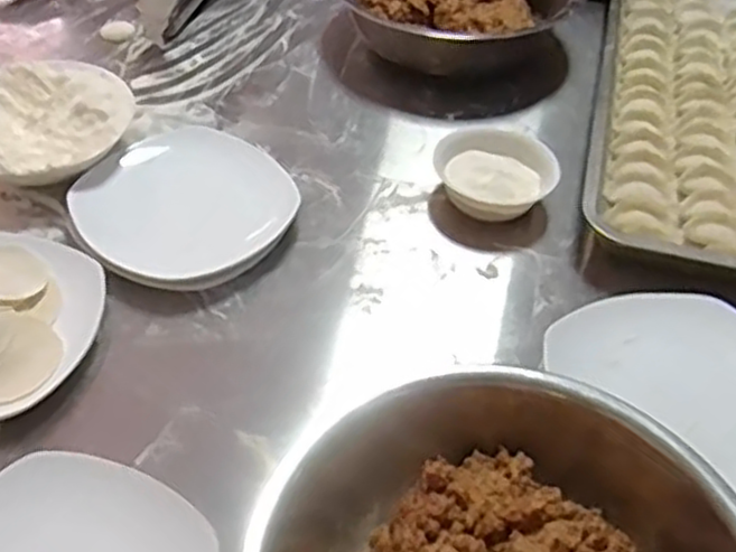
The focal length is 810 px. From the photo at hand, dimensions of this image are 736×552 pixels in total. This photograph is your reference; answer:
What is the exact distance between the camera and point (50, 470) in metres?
0.523

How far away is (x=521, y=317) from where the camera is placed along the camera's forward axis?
0.659m

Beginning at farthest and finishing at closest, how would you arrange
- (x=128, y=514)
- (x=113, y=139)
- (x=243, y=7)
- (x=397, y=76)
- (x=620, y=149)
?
(x=243, y=7), (x=397, y=76), (x=620, y=149), (x=113, y=139), (x=128, y=514)

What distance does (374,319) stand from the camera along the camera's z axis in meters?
0.646

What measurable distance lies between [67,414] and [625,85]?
639mm

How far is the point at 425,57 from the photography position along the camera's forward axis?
0.879 metres

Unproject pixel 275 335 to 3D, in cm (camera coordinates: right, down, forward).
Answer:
(-7.4, 4.6, 63.5)

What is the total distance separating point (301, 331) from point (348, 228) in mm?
128

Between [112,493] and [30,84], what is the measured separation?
433mm

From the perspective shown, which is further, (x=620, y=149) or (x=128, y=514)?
(x=620, y=149)

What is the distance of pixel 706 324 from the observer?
0.617 metres

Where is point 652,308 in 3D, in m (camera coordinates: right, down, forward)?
(0.215, 0.024, 0.626)

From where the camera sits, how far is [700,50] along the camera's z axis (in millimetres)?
904

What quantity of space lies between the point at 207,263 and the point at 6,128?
0.832ft

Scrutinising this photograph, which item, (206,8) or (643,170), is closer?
(643,170)

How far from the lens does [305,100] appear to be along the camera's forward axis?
84.7cm

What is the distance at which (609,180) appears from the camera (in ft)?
2.470

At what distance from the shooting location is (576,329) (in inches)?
24.19

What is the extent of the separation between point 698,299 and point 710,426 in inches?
4.33

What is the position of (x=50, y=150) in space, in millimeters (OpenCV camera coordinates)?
(-279, -110, 695)

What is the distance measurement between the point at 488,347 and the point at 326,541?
0.680 feet

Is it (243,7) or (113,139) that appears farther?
(243,7)

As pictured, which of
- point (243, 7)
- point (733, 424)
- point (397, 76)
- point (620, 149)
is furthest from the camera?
point (243, 7)
